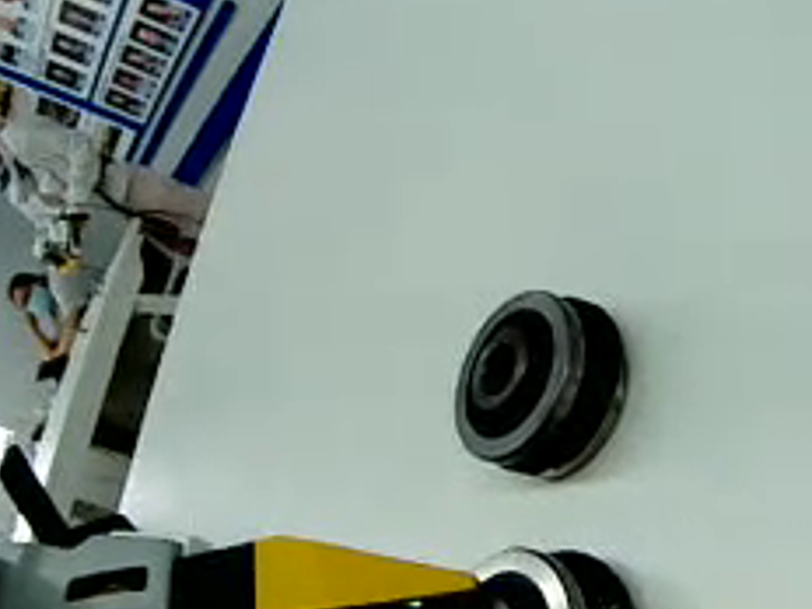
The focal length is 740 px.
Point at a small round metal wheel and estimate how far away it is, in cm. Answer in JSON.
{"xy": [544, 362], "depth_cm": 15.5}
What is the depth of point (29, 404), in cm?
388.6
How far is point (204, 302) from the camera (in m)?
0.632
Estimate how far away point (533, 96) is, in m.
0.242
